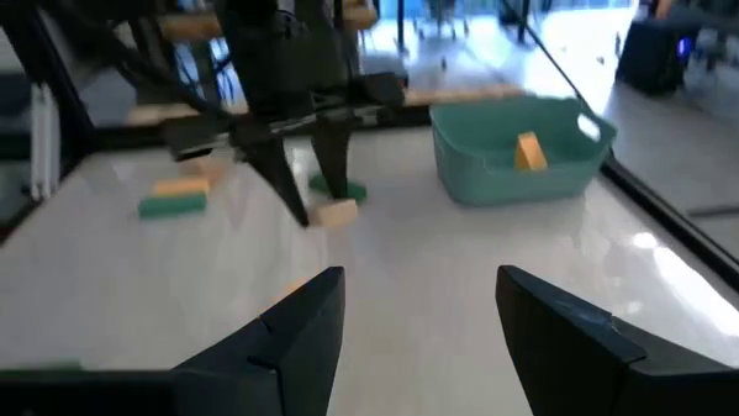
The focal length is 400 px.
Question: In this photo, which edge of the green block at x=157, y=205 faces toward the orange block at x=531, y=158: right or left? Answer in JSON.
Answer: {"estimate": "right"}

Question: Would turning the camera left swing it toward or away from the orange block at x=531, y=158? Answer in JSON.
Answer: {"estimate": "away from"}

